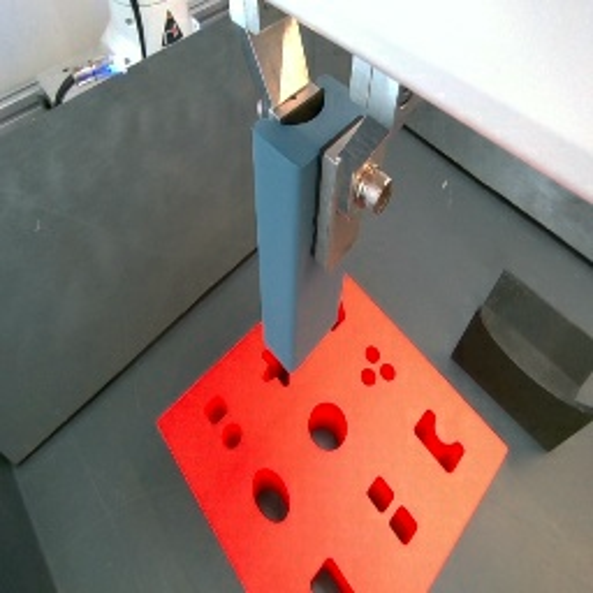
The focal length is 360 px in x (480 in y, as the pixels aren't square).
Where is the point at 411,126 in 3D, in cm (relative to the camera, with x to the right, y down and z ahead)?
(20.6, -21.9, 61.1)

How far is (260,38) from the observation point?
0.119 meters

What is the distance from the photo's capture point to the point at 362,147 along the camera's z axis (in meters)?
0.114

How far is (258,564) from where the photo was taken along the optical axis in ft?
0.928

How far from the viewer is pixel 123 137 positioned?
378 millimetres

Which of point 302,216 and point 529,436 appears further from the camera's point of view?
point 529,436

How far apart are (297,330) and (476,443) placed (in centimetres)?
24.2

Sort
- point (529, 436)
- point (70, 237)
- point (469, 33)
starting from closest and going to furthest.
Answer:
1. point (469, 33)
2. point (70, 237)
3. point (529, 436)

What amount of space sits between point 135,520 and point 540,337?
18.14 inches

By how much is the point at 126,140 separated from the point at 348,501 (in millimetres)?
345

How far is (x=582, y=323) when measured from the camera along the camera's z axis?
446 millimetres

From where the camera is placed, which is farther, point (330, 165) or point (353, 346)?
point (353, 346)

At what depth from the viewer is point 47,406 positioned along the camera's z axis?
14.18 inches

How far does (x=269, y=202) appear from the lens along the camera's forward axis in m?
0.138

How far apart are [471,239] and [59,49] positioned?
72.9cm

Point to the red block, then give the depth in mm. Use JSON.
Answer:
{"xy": [350, 476], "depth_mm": 313}

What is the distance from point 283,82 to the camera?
0.129 m

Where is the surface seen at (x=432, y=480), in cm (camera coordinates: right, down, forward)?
(12.4, 11.8, 31.3)
